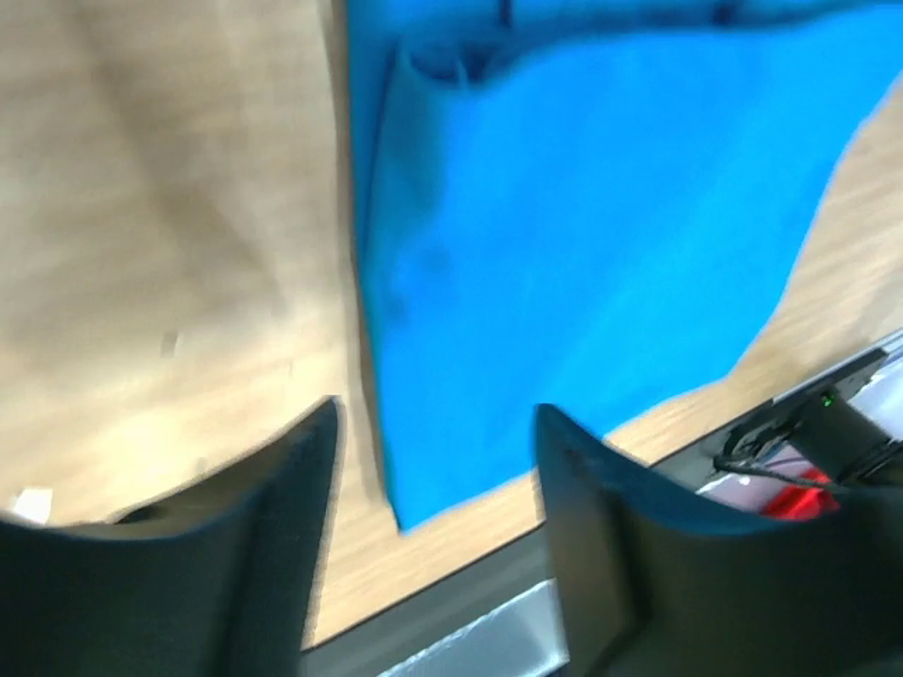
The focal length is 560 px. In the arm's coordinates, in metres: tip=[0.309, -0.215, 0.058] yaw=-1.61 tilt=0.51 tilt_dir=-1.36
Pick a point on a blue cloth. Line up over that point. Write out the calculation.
Blue cloth: at (590, 184)
Where the gripper would land: (386, 330)
Offset right in the image ≈ 0.069 m
Offset up in the image ≈ 0.036 m
Image right, in the arm's axes = (cos(yaw), sin(yaw)) = (cos(-1.61), sin(-1.61)) = (-0.039, -0.999)
Image up, in the arm's axes = (-sin(yaw), cos(yaw)) = (0.999, -0.039)
Move = offset right × image right + offset up × image up = 0.069 × (-0.039, -0.999) + 0.036 × (0.999, -0.039) = (0.033, -0.070) m
New position = tip + move = (0.309, -0.215) + (0.033, -0.070) = (0.342, -0.285) m
Distance to move = √(0.033² + (-0.070)²) = 0.077 m
Lined up before the move (within 0.02 m)? 0.077 ≥ 0.02, so no
